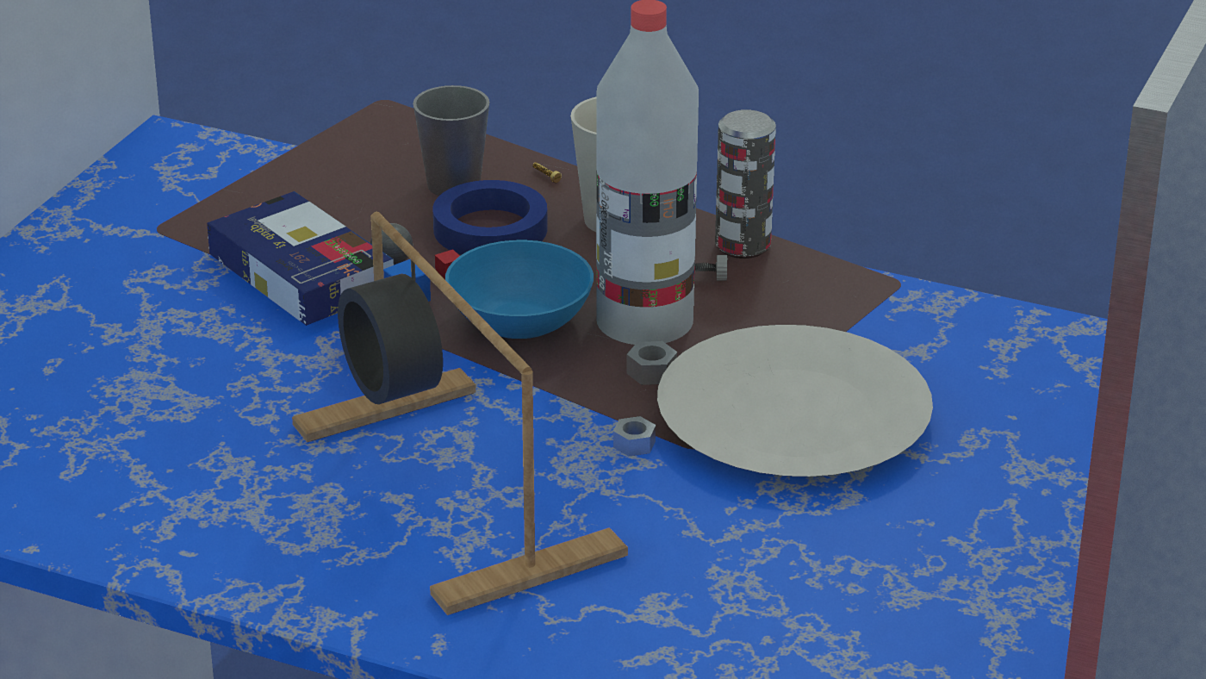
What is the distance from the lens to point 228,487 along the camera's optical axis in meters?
2.225

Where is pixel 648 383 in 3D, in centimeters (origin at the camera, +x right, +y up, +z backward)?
(4.0, -3.9, -235.5)

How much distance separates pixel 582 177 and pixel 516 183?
0.284ft

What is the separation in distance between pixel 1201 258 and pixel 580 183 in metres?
0.887

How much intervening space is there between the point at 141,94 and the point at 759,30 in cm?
212.3

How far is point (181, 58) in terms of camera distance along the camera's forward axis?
15.176ft

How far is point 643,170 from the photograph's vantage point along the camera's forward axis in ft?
7.598

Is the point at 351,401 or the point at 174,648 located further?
the point at 174,648

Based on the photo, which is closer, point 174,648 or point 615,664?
point 615,664

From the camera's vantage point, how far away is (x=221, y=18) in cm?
475.9

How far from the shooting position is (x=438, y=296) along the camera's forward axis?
8.138 feet

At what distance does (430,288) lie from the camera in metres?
2.466

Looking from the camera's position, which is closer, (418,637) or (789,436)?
(418,637)

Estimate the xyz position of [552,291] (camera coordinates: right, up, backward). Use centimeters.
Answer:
(-4.6, 4.4, -246.7)

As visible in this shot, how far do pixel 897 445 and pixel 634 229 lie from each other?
0.302 metres

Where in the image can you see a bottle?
(646,186)

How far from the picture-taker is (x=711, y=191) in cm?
423.1

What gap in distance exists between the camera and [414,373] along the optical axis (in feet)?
7.096
